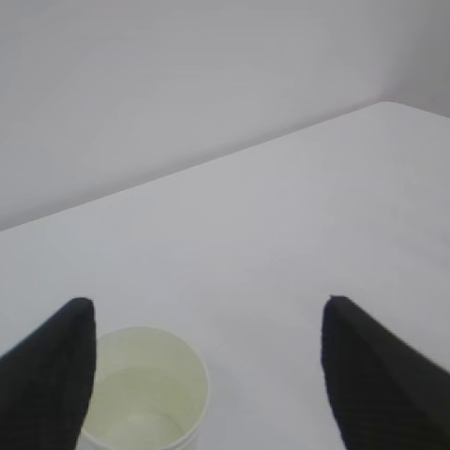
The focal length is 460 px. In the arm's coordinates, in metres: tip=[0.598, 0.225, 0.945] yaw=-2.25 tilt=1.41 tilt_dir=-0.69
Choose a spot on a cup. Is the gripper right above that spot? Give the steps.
Cup: pixel (147, 392)
Going straight down, the gripper lands: below the image
Offset right in the image ≈ -0.027 m
Offset up in the image ≈ 0.100 m
Image right, in the arm's axes = (cos(yaw), sin(yaw)) = (cos(-2.25), sin(-2.25)) = (-0.628, -0.778)
Image up, in the arm's axes = (-sin(yaw), cos(yaw)) = (0.778, -0.628)
Move = offset right · image right + offset up · image up = -0.027 · (-0.628, -0.778) + 0.100 · (0.778, -0.628) = (0.095, -0.042) m
New position = tip + move = (0.598, 0.225) + (0.095, -0.042) = (0.693, 0.183) m
Length of the move = √(0.095² + (-0.042)²) = 0.104 m
Lined up (within 0.02 m)? 0.104 ≥ 0.02, so no
